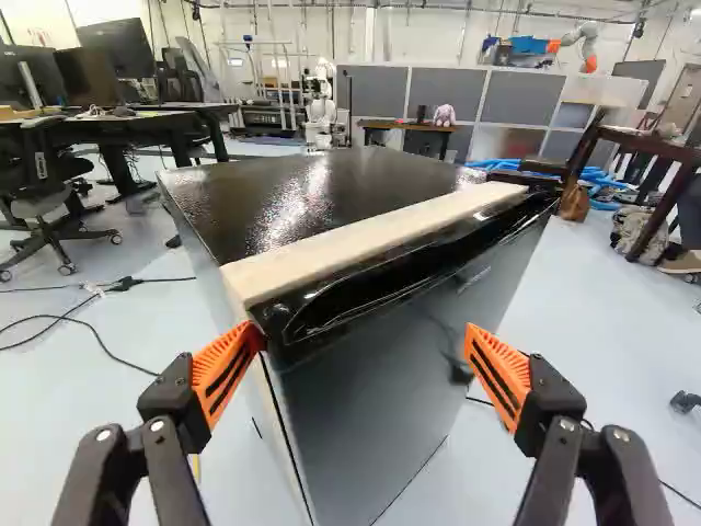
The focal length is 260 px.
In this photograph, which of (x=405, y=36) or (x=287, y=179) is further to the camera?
(x=405, y=36)

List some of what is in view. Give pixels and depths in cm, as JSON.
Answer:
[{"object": "pale strip", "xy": [372, 241], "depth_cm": 22.9}]

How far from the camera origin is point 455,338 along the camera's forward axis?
36.2cm

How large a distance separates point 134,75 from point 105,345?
186.5 centimetres

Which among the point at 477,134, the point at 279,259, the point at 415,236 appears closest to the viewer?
the point at 279,259

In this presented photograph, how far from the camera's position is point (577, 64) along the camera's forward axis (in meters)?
3.04

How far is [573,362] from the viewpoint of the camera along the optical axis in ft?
3.69

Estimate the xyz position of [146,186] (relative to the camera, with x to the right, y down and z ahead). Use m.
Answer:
(-2.199, -0.908, 2.620)

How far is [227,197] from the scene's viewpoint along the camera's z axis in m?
0.31

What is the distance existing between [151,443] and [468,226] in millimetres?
294

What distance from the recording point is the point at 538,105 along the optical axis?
3.06 m

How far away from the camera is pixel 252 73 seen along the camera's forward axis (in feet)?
16.92

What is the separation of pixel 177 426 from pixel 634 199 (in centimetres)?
408.1

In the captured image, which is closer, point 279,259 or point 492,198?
point 279,259

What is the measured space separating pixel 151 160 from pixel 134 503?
13.202ft

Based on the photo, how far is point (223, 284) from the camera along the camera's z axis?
0.648 ft

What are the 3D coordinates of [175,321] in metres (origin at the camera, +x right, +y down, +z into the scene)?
(-0.867, 0.212, 1.207)

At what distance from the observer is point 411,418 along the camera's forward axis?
0.41 metres
